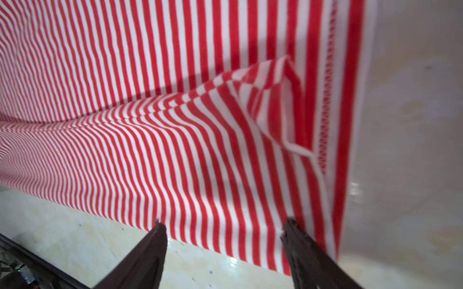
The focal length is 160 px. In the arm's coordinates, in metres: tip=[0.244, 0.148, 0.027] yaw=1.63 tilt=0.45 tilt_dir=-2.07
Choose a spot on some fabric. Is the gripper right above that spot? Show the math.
Fabric: at (179, 111)
Spot straight below the gripper: (237, 213)
Offset right in the image ≈ -0.037 m
Offset up in the image ≈ 0.064 m
Image right, in the arm's axes = (cos(yaw), sin(yaw)) = (cos(1.63), sin(1.63)) = (-0.059, 0.998)
Image up, in the arm's axes = (-sin(yaw), cos(yaw)) = (-0.998, -0.059)
Move = offset right × image right + offset up × image up = -0.037 × (-0.059, 0.998) + 0.064 × (-0.998, -0.059) = (-0.062, -0.041) m
New position = tip + move = (0.244, 0.148) + (-0.062, -0.041) = (0.182, 0.107) m
Distance to move = √((-0.062)² + (-0.041)²) = 0.074 m
Lined up (within 0.02 m)? 0.074 ≥ 0.02, so no
